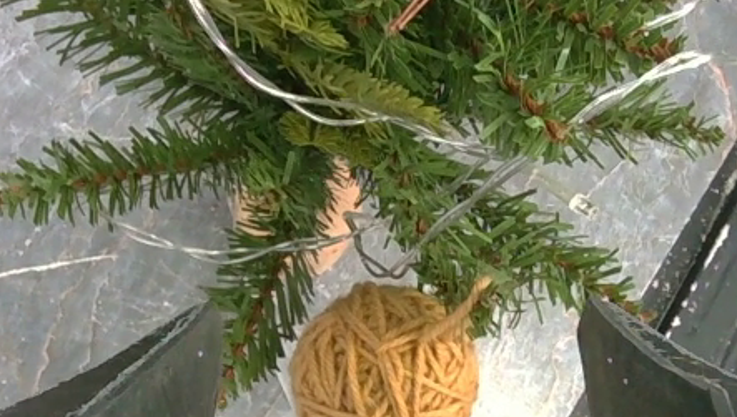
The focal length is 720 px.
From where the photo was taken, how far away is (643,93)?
0.240 metres

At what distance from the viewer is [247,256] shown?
0.237 meters

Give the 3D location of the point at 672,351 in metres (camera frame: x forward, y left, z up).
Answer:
(0.116, -0.051, -0.024)

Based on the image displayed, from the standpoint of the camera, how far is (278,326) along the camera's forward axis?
238 mm

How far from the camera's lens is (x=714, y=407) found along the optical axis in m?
0.086

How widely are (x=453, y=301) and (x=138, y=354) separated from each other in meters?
0.087

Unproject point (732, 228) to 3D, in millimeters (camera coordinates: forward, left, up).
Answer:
(536, -280, -15)

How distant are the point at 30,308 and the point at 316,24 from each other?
0.345 m

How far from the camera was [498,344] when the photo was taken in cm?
47.5

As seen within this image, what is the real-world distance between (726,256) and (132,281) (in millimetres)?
422

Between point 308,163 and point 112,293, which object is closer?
point 308,163

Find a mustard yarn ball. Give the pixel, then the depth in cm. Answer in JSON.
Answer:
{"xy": [383, 376], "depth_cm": 18.7}

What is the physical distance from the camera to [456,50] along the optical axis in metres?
0.161

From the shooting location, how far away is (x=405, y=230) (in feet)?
0.651

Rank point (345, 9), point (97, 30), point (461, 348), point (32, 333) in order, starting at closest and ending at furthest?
1. point (345, 9)
2. point (461, 348)
3. point (97, 30)
4. point (32, 333)

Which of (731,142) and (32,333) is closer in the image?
(32,333)

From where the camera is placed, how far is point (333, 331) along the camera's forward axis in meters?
0.199

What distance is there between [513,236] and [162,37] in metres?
0.127
